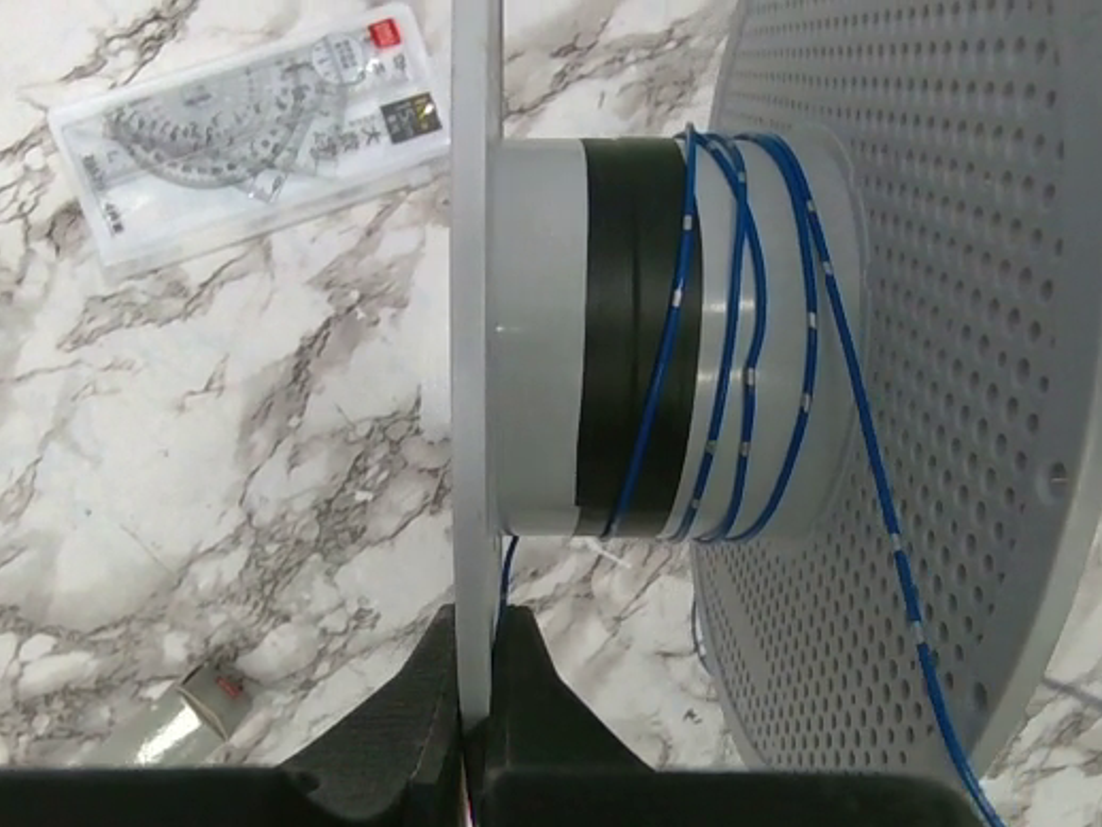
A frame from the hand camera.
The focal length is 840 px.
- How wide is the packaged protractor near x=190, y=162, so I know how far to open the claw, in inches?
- approx. 3 inches
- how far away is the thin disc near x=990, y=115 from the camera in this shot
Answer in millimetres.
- approx. 97 millimetres
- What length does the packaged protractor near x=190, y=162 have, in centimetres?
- approx. 17 centimetres
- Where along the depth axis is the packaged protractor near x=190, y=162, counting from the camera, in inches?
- approx. 15 inches
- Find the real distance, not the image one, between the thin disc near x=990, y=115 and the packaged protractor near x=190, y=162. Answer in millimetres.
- approx. 375 millimetres
